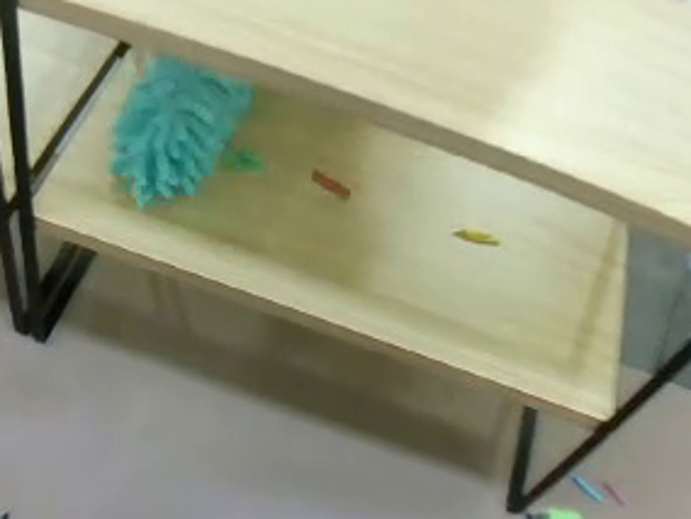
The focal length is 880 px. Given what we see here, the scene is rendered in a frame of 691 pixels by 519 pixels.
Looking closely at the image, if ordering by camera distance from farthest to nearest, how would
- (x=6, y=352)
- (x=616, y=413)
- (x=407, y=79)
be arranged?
1. (x=6, y=352)
2. (x=616, y=413)
3. (x=407, y=79)

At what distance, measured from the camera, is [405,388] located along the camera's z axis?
69.8cm

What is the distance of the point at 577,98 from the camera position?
420 mm

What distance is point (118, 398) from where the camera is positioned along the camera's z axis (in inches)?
25.05

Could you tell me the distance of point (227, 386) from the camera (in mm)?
664

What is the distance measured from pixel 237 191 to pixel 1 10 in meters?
0.217

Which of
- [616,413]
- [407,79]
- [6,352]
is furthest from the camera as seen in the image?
[6,352]

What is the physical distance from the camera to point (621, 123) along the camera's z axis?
0.419m

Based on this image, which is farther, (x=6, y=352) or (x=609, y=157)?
(x=6, y=352)

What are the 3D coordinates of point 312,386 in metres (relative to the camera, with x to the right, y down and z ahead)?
(-0.025, 0.099, 0.681)

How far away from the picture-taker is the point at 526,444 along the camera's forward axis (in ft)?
2.263

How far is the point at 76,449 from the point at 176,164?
0.227 m

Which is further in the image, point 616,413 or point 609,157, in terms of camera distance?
point 616,413

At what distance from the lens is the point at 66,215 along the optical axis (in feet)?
1.738

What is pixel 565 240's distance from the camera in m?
0.612

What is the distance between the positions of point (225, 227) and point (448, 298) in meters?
0.150

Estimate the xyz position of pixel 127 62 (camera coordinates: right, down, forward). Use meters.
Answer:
(-0.158, -0.146, 0.620)

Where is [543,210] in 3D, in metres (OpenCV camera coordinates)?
(0.144, -0.035, 0.623)

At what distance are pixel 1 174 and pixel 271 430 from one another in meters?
0.283

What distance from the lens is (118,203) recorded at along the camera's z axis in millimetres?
543

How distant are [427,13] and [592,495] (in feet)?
1.413

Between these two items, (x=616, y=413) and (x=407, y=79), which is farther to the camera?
(x=616, y=413)

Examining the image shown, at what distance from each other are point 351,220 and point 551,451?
27.1 cm
